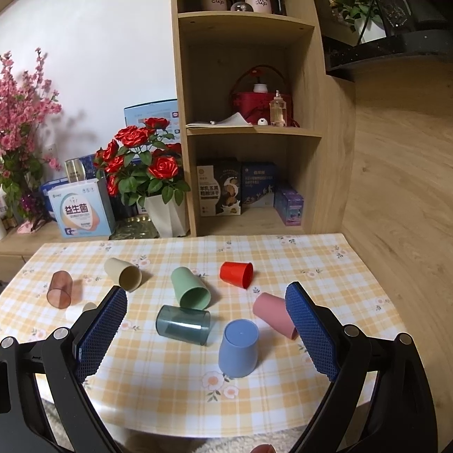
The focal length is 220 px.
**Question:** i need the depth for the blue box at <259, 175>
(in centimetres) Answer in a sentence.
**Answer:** The blue box at <259, 175> lies at roughly 88.9 cm from the camera.

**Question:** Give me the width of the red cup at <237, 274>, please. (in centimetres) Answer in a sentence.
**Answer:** The span of the red cup at <237, 274> from edge to edge is 5.4 cm.

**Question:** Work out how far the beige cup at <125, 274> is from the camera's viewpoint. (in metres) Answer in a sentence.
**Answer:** The beige cup at <125, 274> appears at a camera distance of 0.531 m.

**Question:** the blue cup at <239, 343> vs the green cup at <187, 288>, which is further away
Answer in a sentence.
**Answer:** Of the blue cup at <239, 343> and the green cup at <187, 288>, the camera is farther from the green cup.

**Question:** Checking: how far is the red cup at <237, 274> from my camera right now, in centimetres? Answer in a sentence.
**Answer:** The depth of the red cup at <237, 274> is 48.5 cm.

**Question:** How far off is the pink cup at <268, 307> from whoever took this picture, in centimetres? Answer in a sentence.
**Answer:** The camera is separated from the pink cup at <268, 307> by 38.7 cm.

